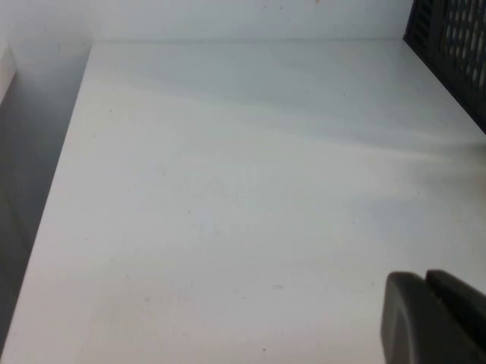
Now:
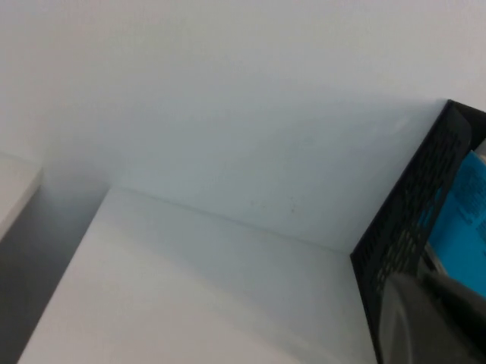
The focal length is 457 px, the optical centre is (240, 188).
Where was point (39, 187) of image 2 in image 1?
[16, 75]
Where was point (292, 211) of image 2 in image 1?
[317, 1]
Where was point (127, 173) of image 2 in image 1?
[104, 17]
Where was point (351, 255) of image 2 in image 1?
[404, 37]
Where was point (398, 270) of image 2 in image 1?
[473, 8]
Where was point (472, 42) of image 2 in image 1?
out of view
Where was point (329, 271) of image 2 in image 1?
[383, 60]
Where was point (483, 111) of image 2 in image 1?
out of view
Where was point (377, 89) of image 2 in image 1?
out of view
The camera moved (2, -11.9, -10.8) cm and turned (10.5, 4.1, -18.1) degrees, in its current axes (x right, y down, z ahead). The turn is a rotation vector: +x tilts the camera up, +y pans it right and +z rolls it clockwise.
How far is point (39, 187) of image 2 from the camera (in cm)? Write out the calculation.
Same point in image 1: (16, 75)
Lens distortion: small
With the camera's turn undone = (16, 75) rotated by (-10.5, -4.1, 18.1) degrees = (18, 89)
Disparity in y = 89 - 187 = -98 px
Pixels from centre = 89 - 188 = -99 px
Depth = (focal length · move down - pixels from centre · move ahead) / disparity = (457 · (-11.9) - (-99) · (-10.8)) / (-98) = (-5438.3 - 1069.2) / (-98) = -6507.5 / (-98) = 66.4 cm
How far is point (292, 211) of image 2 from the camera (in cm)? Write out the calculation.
Same point in image 1: (317, 1)
Lens distortion: small
With the camera's turn undone = (317, 1) rotated by (-10.5, -4.1, 18.1) degrees = (319, 119)
Disparity in y = 119 - 211 = -92 px
Pixels from centre = 119 - 188 = -69 px
Depth = (focal length · move down - pixels from centre · move ahead) / disparity = (457 · (-11.9) - (-69) · (-10.8)) / (-92) = (-5438.3 - 745.2) / (-92) = -6183.5 / (-92) = 67.2 cm
